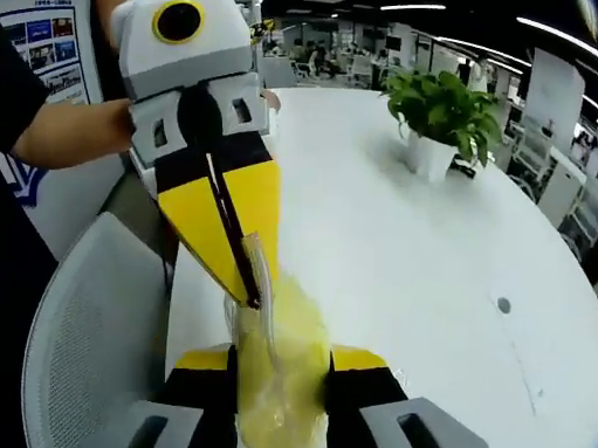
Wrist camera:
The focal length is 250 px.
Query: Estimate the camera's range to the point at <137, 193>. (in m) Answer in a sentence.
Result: The point at <137, 193> has a depth from the camera of 1.901 m.
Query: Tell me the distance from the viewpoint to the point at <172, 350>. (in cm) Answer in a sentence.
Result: Along the camera's viewing axis, the point at <172, 350> is 28.2 cm out.
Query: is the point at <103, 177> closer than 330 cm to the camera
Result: Yes.
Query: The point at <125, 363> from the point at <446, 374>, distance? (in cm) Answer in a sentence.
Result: Measured in 3D, the distance from the point at <125, 363> to the point at <446, 374> is 44.4 cm.
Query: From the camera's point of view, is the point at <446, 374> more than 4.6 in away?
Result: Yes.
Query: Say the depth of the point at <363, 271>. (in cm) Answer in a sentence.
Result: The point at <363, 271> is at a depth of 40.4 cm.
